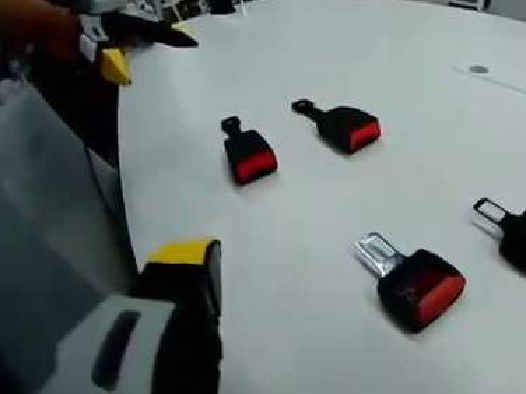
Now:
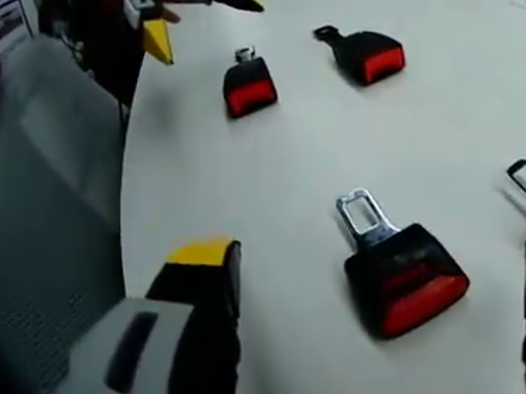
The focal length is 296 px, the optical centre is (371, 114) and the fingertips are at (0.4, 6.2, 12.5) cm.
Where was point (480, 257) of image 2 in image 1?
[466, 267]
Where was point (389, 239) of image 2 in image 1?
[405, 262]
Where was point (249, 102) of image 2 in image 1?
[254, 171]
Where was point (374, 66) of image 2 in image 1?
[357, 137]
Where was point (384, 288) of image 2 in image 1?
[412, 291]
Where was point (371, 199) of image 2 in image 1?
[383, 237]
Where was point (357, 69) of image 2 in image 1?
[342, 140]
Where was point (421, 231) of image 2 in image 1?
[426, 252]
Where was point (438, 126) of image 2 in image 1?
[415, 180]
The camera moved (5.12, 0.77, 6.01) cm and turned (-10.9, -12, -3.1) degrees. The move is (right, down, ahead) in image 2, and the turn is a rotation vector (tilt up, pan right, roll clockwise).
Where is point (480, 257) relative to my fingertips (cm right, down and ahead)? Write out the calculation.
In image 1: (466, 267)
Lens distortion: significant, but it mostly cancels in the depth
Corrected for the turn = (466, 267) rotated by (10.9, 12, 3.1) degrees = (522, 218)
Parallax in x = 522 - 480 = 42 px
Pixels from centre = 522 - 371 = 151 px
Depth = (focal length * move right - pixels from centre * move ahead) / parallax = (296 * 5.12 - 151 * 6.01) / 42 = (1515.52 - 907.51) / 42 = 608.01 / 42 = 14.5 cm
Right of the camera: about 6.2 cm
Down from the camera: about 8.1 cm
From the fingertips = (right, down, depth) - fingertips = (6.2, 8.1, 14.5) - (0.4, 6.2, 12.5) = (5.8, 1.9, 2.0) cm
Between the fingers? no
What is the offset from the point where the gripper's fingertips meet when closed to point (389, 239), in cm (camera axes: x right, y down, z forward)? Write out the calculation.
In image 1: (405, 262)
Lens distortion: significant, but it mostly cancels in the depth
Corrected for the turn = (405, 262) rotated by (10.9, 12, 3.1) degrees = (459, 205)
Parallax in x = 459 - 389 = 70 px
Pixels from centre = 459 - 371 = 88 px
Depth = (focal length * move right - pixels from centre * move ahead) / parallax = (296 * 5.12 - 88 * 6.01) / 70 = (1515.52 - 528.88) / 70 = 986.64 / 70 = 14.1 cm
Right of the camera: about 1.0 cm
Down from the camera: about 6.5 cm
From the fingertips = (right, down, depth) - fingertips = (1.0, 6.5, 14.1) - (0.4, 6.2, 12.5) = (0.6, 0.3, 1.6) cm
Between the fingers? no
